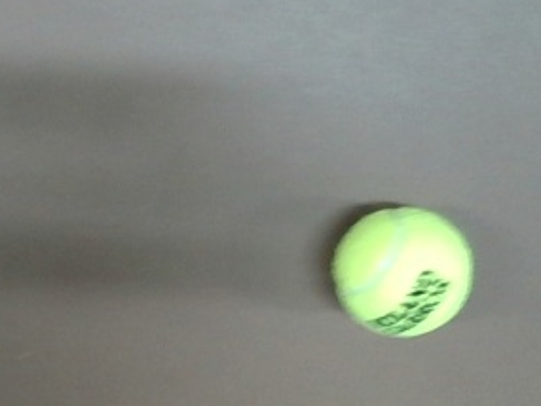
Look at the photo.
Prompt: Find the depth of the spot at pixel (149, 348). In centimetres, please.
Response: 42.4cm

Prompt: Find the depth of the spot at pixel (298, 33). In centimetres, please.
Response: 39.6cm

Prompt: Find the depth of the spot at pixel (295, 46). In centimetres, please.
Response: 39.7cm

